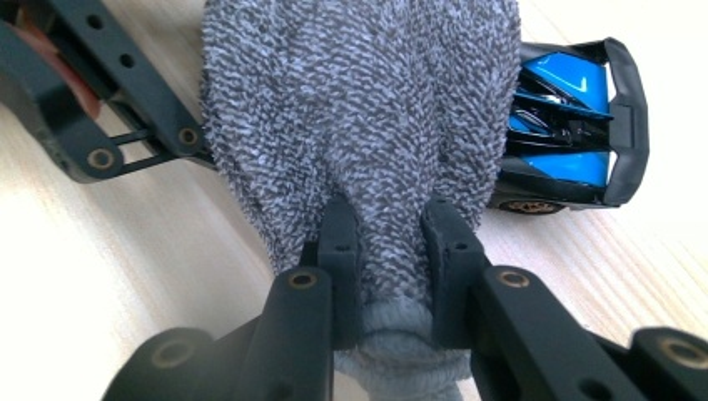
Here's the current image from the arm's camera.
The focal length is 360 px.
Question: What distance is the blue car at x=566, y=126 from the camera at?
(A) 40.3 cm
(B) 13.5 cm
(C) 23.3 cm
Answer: (B)

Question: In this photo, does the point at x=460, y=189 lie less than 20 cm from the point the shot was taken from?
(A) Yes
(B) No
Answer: (A)

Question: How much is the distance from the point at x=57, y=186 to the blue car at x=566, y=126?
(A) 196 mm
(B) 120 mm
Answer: (A)

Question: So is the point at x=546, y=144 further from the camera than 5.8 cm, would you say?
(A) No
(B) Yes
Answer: (B)

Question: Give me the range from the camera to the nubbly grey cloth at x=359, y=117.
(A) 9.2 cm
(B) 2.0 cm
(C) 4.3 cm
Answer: (A)

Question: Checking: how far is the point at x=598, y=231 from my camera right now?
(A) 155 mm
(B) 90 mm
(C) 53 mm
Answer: (A)

